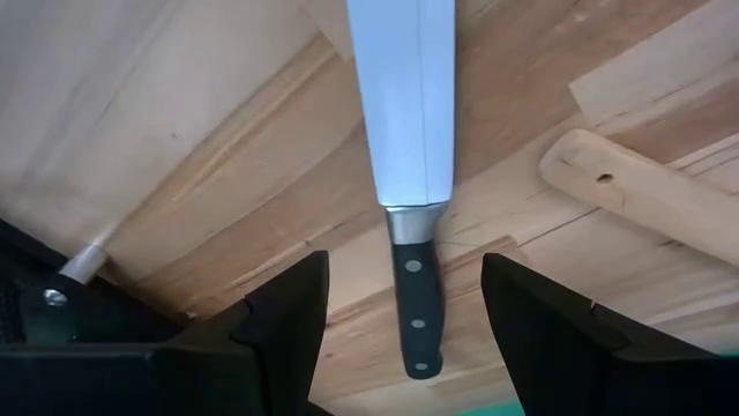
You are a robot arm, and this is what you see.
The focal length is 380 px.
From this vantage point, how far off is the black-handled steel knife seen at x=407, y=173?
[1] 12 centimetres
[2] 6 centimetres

[1] 12 centimetres

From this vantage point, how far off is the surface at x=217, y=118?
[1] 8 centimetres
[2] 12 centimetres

[2] 12 centimetres

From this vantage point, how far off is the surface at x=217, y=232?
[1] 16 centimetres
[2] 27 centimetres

[1] 16 centimetres

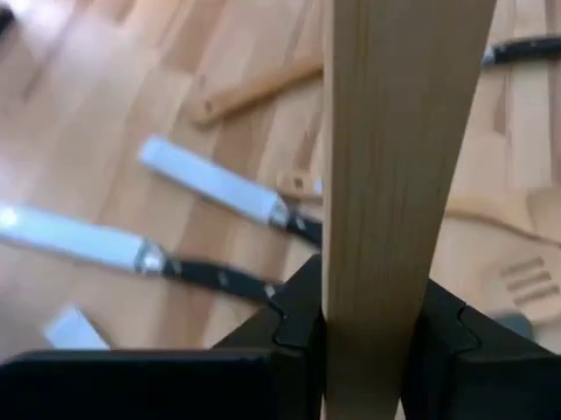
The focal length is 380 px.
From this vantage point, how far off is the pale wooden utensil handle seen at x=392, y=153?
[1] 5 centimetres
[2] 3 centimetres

[1] 5 centimetres

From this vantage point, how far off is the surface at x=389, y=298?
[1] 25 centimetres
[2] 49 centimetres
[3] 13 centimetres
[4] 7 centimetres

[4] 7 centimetres

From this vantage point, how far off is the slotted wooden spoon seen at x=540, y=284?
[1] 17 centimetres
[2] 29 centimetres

[2] 29 centimetres

